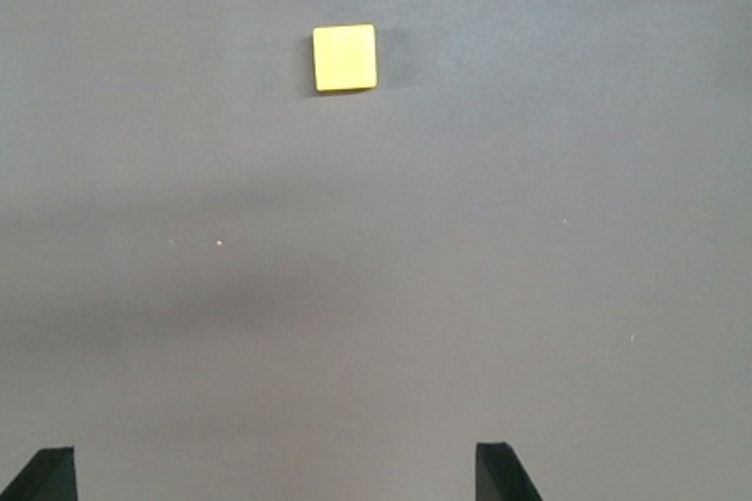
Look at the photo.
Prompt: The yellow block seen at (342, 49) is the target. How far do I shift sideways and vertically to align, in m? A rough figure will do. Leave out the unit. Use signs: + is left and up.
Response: -0.03, 0.14

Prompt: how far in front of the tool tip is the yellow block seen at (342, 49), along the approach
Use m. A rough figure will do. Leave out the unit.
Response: 0.40

